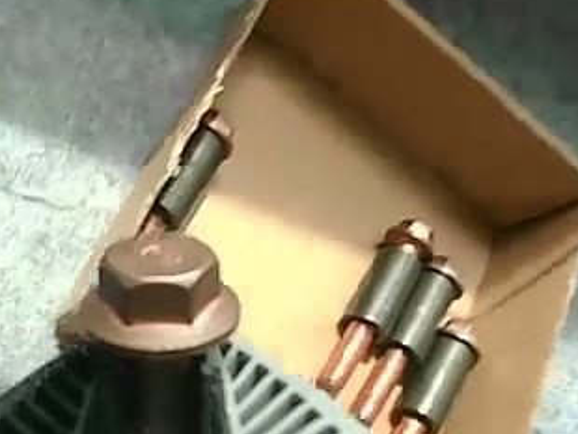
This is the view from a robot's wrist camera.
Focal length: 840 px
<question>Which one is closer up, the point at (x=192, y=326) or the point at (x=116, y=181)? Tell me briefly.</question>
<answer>The point at (x=192, y=326) is closest.</answer>
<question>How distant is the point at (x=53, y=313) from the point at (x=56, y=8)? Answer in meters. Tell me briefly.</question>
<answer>Around 0.112 meters, point to point.</answer>
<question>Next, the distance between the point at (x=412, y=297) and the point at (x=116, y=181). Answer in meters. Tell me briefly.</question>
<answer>0.125 meters</answer>
